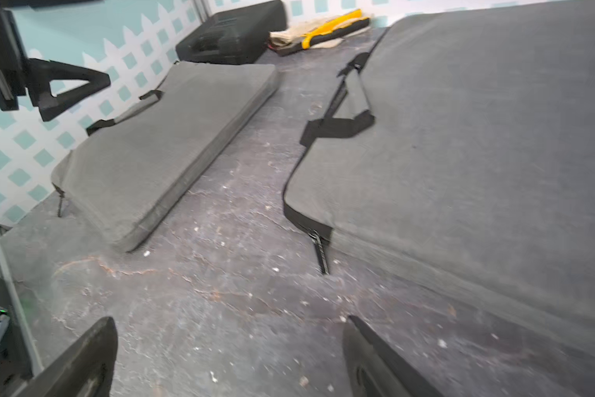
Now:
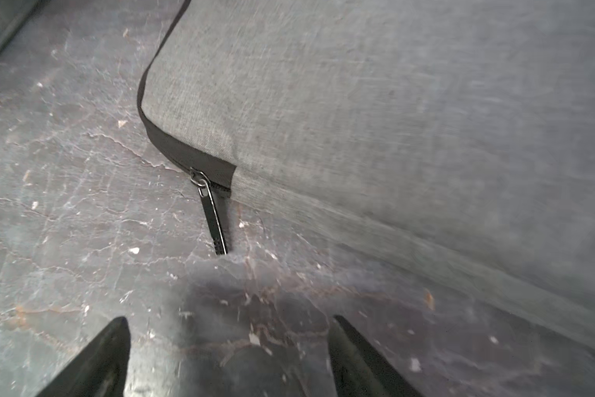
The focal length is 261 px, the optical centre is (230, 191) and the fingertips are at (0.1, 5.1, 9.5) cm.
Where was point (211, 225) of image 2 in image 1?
[319, 258]
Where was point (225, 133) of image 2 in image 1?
[328, 212]
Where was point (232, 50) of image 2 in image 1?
[331, 175]
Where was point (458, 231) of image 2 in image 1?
[450, 262]
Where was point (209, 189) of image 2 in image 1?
[318, 239]
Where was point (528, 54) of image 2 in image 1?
[487, 183]
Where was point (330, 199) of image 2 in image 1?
[383, 245]
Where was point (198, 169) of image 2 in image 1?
[313, 229]
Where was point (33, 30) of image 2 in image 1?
[220, 160]
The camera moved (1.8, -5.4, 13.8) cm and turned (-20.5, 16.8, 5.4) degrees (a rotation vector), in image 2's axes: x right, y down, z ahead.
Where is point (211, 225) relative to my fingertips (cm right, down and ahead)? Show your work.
Same point in image 1: (319, 258)
Lens distortion: small, but non-square pixels can throw off triangulation
Estimated depth ≈ 13.2 cm
Right of the camera = (x − centre x) × depth ÷ focal length = (211 − 230) × 13.2 ÷ 261 = -1.0 cm
Down from the camera = (y − centre y) × depth ÷ focal length = (225 − 191) × 13.2 ÷ 261 = 1.7 cm
Offset = (right, down, depth) − fingertips = (-1.0, 1.7, 13.2) − (0.1, 5.1, 9.5) = (-1.1, -3.4, 3.7) cm
Between the fingers? no
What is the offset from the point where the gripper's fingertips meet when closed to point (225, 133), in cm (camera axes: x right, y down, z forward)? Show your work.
Same point in image 1: (328, 212)
Lens distortion: small
Without the rotation = (328, 212) rotated by (20.5, -16.8, -5.4) degrees = (246, 112)
Disparity in x = 246 − 225 = 21 px
Pixels from centre = 246 − 230 = 16 px
Depth = (focal length × move right − pixels from centre × move ahead) ÷ disparity = (261 × 1.8 − 16 × 13.8) ÷ 21 = (469.8 − 220.8) ÷ 21 = 249 ÷ 21 = 11.9 cm
Right of the camera ≈ -0.2 cm
Down from the camera ≈ -2.4 cm
Offset = (right, down, depth) − fingertips = (-0.2, -2.4, 11.9) − (0.1, 5.1, 9.5) = (-0.3, -7.5, 2.4) cm
Between the fingers? no
